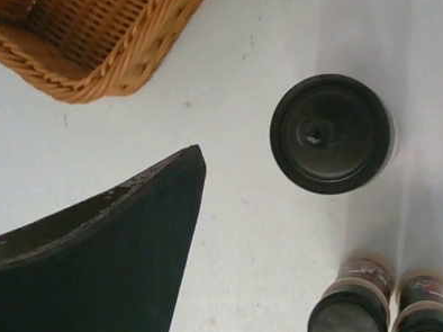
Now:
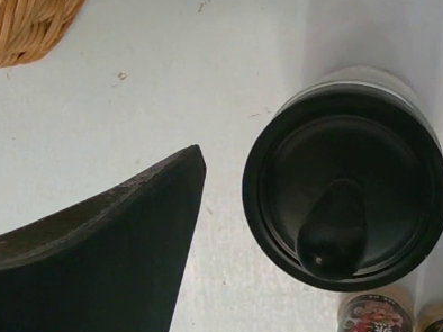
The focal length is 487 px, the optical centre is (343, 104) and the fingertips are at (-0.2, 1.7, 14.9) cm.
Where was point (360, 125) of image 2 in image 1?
[341, 91]
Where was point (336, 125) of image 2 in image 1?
[327, 92]
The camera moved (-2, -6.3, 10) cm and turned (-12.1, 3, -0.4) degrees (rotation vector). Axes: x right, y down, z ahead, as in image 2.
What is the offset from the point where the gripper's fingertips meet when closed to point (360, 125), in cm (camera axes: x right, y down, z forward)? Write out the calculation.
Same point in image 1: (341, 91)
Lens distortion: small
Without the rotation = (341, 91) rotated by (12.1, -3, 0.4) degrees = (315, -14)
Disparity in y = -14 − 125 = -139 px
Pixels from centre = -14 − 104 = -118 px
Depth = (focal length × move down − pixels from centre × move ahead) / disparity = (487 × (-6.3) − (-118) × 10) / (-139) = (-3068.1 − (-1180)) / (-139) = -1888.1 / (-139) = 13.6 cm
Right of the camera = (x − centre x) × depth / focal length = (360 − 343) × 13.6 / 487 = 0.5 cm
Down from the camera = (y − centre y) × depth / focal length = (125 − 104) × 13.6 / 487 = 0.6 cm
Offset = (right, down, depth) − fingertips = (0.5, 0.6, 13.6) − (-0.2, 1.7, 14.9) = (0.7, -1.1, -1.3) cm
Would the fingertips close on that exact spot? maybe
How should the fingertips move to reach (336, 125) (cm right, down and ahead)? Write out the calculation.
Same point in image 1: (327, 92)
Lens distortion: small
Without the rotation = (327, 92) rotated by (12.1, -3, 0.4) degrees = (301, -13)
Disparity in y = -13 − 125 = -138 px
Pixels from centre = -13 − 104 = -117 px
Depth = (focal length × move down − pixels from centre × move ahead) / disparity = (487 × (-6.3) − (-117) × 10) / (-138) = (-3068.1 − (-1170)) / (-138) = -1898.1 / (-138) = 13.8 cm
Right of the camera = (x − centre x) × depth / focal length = (336 − 343) × 13.8 / 487 = -0.2 cm
Down from the camera = (y − centre y) × depth / focal length = (125 − 104) × 13.8 / 487 = 0.6 cm
Offset = (right, down, depth) − fingertips = (-0.2, 0.6, 13.8) − (-0.2, 1.7, 14.9) = (0.0, -1.1, -1.1) cm
Would the fingertips close on that exact spot? maybe
